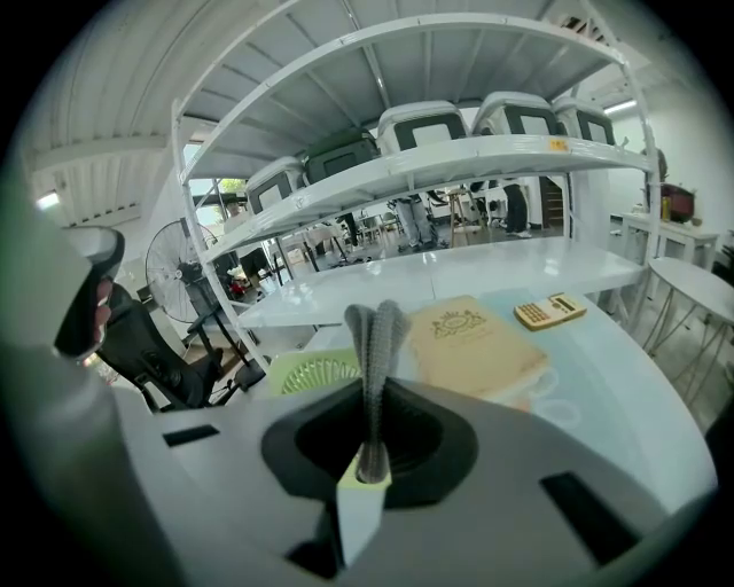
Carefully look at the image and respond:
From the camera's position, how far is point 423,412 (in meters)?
0.063

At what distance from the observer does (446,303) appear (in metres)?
0.346

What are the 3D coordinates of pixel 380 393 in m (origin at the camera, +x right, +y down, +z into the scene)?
(0.004, 0.060, 0.091)

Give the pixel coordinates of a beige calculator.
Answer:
(548, 308)

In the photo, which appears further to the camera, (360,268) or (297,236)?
(297,236)

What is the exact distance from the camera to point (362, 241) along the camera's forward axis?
4407 mm

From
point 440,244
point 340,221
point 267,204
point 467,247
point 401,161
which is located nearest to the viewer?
point 401,161

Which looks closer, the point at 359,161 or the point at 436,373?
the point at 436,373

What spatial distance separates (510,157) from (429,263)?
0.551 metres

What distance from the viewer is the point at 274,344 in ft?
5.816

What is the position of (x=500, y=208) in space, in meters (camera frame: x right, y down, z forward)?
(2.711, -1.773, 2.990)

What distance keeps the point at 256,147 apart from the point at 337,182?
703 millimetres

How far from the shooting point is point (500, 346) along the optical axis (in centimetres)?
20.3

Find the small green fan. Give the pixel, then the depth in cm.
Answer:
(317, 373), 14.6 cm

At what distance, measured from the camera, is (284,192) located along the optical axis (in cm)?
59.8

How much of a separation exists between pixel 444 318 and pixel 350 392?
26.2 centimetres

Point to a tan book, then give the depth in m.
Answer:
(475, 343), 0.227 m

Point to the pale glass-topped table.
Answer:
(642, 401)

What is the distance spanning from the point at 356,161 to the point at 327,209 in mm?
349

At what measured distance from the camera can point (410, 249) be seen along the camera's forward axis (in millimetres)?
2883

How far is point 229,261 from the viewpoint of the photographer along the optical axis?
3.243 metres
